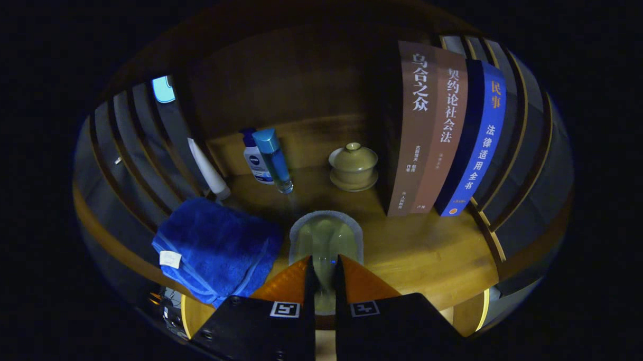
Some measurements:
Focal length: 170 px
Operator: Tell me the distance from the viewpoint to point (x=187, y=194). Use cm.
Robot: Looking through the camera, point (x=187, y=194) is about 27.4 centimetres away.
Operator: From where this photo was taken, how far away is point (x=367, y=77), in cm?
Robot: Relative to the camera, point (x=367, y=77) sits at a depth of 24.1 centimetres.
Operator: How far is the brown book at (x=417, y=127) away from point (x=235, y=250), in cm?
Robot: The brown book at (x=417, y=127) and point (x=235, y=250) are 25.1 centimetres apart.
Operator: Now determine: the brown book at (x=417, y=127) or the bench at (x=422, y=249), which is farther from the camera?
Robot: Of the brown book at (x=417, y=127) and the bench at (x=422, y=249), the camera is farther from the bench.
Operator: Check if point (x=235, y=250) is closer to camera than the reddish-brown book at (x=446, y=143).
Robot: no
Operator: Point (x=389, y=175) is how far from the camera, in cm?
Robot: Relative to the camera, point (x=389, y=175) sits at a depth of 23.1 centimetres.
